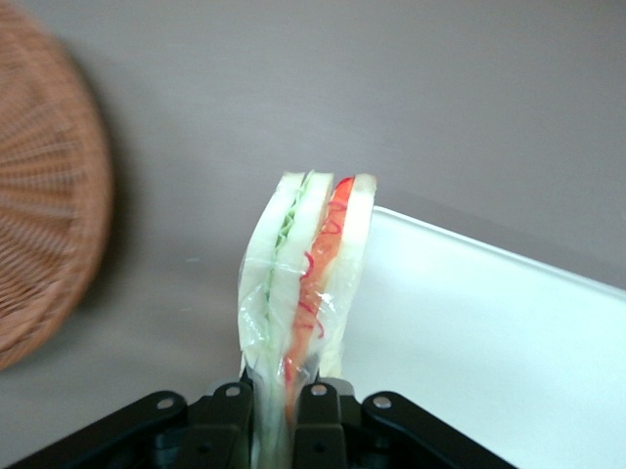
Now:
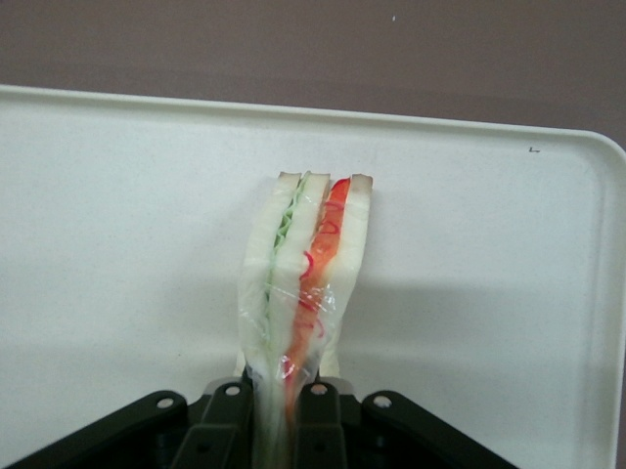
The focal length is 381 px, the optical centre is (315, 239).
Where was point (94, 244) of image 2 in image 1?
[403, 311]
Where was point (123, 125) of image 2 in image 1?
[444, 244]
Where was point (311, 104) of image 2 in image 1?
[561, 261]
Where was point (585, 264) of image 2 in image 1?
out of view
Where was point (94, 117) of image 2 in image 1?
[428, 234]
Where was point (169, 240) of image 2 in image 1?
[449, 322]
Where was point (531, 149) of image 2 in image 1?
out of view
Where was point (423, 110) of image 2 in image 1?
out of view
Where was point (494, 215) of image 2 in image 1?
out of view
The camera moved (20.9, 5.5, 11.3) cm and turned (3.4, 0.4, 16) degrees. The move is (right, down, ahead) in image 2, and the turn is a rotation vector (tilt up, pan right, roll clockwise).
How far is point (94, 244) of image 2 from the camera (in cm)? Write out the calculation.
Same point in image 1: (403, 311)
Lens distortion: small
Without the rotation = (403, 311) rotated by (-3.4, -0.4, -16) degrees = (421, 307)
Shift in x = 421 − 94 = 327 px
Pixels from centre = 421 − 315 = 106 px
Depth = (focal length × move right − pixels from centre × move ahead) / shift = (381 × 20.9 − 106 × 11.3) / 327 = (7962.9 − 1197.8) / 327 = 6765.1 / 327 = 20.7 cm
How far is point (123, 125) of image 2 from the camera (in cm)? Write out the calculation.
Same point in image 1: (444, 244)
Lens distortion: small
Without the rotation = (444, 244) rotated by (-3.4, -0.4, -16) degrees = (441, 231)
Shift in x = 441 − 123 = 318 px
Pixels from centre = 441 − 315 = 126 px
Depth = (focal length × move right − pixels from centre × move ahead) / shift = (381 × 20.9 − 126 × 11.3) / 318 = (7962.9 − 1423.8) / 318 = 6539.1 / 318 = 20.6 cm
